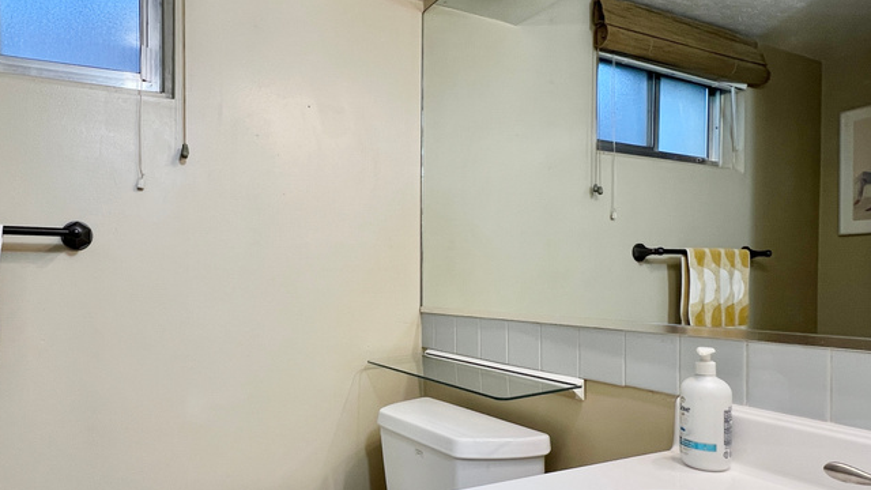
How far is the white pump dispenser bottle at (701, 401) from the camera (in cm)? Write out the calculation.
Opposite edges: (706, 346), (704, 471)
Physical span ≈ 18.2 cm
Span in pixels = √((706 − 704)² + (471 − 346)²) = 125 px
Focal length ≈ 570 px
Distance = focal length × physical span ÷ span in pixels = 570 × 18.2 ÷ 125 = 83.0 cm
